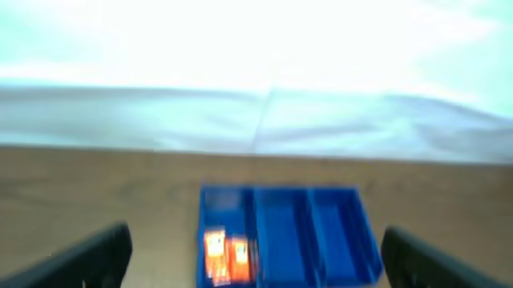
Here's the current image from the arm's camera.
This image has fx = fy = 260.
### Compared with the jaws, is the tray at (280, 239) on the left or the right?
right

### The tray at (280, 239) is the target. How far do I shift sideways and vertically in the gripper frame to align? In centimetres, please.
right 3.6, then down 30.5

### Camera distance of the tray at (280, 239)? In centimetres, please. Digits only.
48.9

